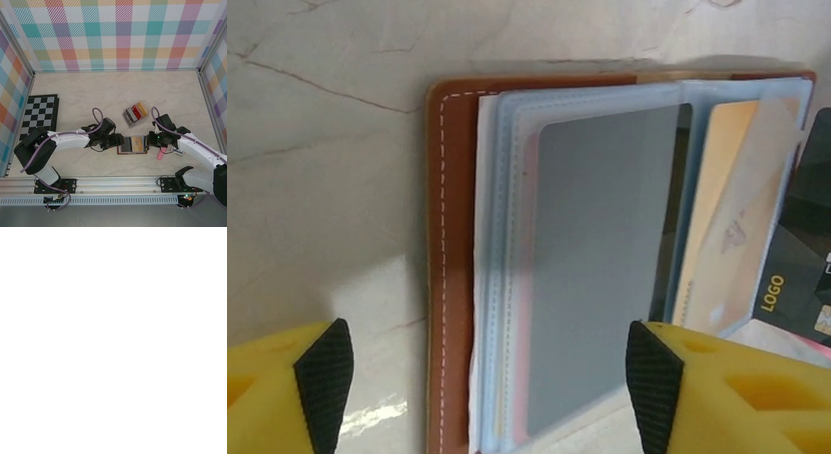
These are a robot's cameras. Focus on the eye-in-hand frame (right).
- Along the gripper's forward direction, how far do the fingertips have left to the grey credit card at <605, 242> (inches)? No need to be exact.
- 1 in
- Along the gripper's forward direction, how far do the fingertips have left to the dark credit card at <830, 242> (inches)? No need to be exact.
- 3 in
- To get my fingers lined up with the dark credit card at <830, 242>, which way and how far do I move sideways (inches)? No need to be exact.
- right by 5 in
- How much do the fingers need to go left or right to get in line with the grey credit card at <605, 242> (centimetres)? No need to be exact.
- right by 3 cm
